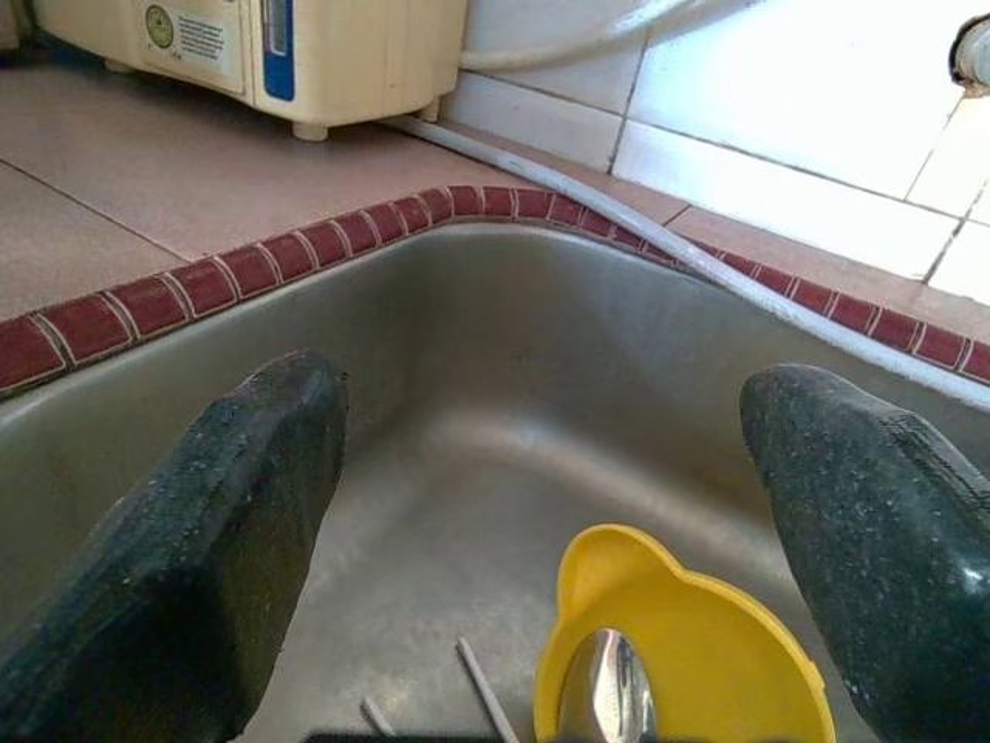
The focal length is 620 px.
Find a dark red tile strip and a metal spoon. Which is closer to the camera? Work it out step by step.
Dark red tile strip: at (50, 341), depth ≈ 16.8 cm
Metal spoon: at (607, 700), depth ≈ 23.6 cm
Comparison: 16.8 < 23.6
Closer to the camera: dark red tile strip
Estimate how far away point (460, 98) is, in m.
0.423
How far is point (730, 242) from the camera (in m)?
0.333
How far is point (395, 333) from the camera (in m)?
0.306
